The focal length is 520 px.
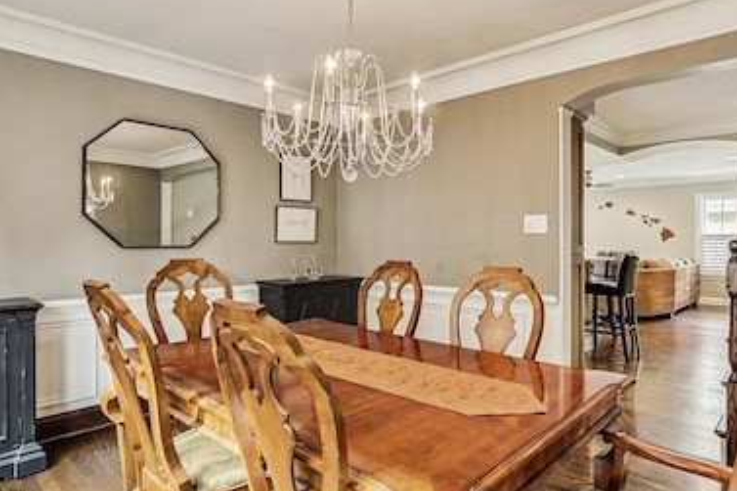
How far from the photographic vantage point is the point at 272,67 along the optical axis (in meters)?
3.99

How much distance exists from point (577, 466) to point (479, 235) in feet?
5.88

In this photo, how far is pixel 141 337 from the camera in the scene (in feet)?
4.66

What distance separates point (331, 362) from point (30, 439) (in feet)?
6.09

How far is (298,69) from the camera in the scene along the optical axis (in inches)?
159

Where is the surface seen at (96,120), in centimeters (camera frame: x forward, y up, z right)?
(353, 79, -176)

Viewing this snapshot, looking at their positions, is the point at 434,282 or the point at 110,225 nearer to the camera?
the point at 110,225

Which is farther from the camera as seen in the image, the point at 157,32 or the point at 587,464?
the point at 157,32

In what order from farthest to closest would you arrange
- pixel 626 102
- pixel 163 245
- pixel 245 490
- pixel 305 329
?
1. pixel 626 102
2. pixel 163 245
3. pixel 305 329
4. pixel 245 490

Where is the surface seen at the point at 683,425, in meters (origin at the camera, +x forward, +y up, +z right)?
(3.28, -1.18, 2.05)

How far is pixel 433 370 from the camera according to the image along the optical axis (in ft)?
6.28

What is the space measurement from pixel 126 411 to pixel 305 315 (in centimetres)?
237

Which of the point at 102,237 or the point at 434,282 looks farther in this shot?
the point at 434,282

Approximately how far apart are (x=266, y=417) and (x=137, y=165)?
311 centimetres

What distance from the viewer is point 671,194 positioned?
10.4m

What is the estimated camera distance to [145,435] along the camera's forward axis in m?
1.64

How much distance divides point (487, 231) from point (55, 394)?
3.11m

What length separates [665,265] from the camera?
7.89 meters

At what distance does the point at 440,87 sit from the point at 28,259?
10.1 ft

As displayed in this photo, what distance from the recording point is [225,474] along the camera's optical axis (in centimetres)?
170

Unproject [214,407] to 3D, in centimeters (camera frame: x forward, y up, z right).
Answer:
(156, -50, -47)

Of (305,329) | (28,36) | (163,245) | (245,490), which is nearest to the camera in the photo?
(245,490)

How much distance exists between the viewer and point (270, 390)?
3.55 ft
